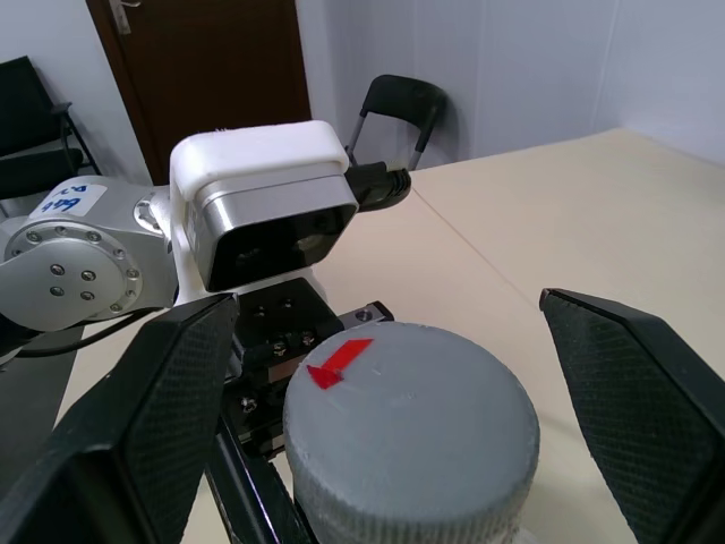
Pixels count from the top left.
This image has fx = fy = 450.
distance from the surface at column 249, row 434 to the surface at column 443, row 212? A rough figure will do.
18 in.
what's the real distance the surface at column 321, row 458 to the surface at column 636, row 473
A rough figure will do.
2 in.
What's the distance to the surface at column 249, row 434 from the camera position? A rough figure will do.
5 in.
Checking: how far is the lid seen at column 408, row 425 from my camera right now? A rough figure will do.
3 in.
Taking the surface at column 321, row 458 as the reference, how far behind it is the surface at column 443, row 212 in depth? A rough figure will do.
19 in.
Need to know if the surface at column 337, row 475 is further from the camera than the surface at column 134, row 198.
No.
